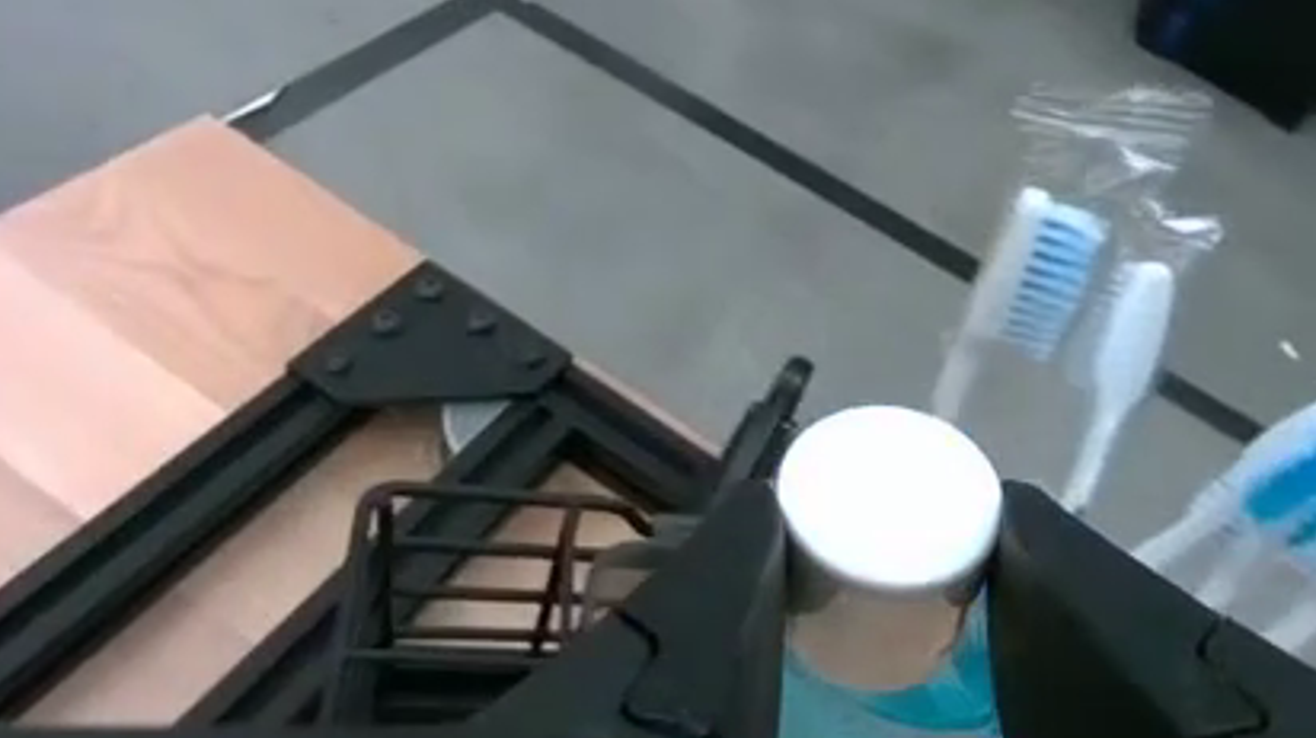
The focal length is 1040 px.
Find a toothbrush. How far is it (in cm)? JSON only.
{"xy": [1052, 238], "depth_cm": 17.1}
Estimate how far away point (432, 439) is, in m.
0.318
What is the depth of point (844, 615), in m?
0.099
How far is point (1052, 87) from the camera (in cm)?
226.7
